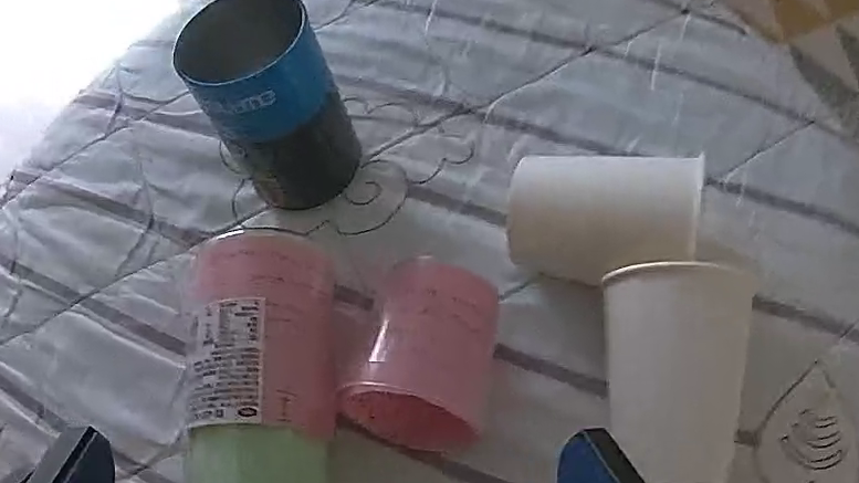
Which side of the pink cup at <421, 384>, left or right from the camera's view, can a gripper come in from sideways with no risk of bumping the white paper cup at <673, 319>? left
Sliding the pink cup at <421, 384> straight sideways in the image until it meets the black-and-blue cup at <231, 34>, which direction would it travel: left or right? left
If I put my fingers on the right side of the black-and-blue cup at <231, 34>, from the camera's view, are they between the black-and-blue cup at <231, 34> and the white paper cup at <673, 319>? yes
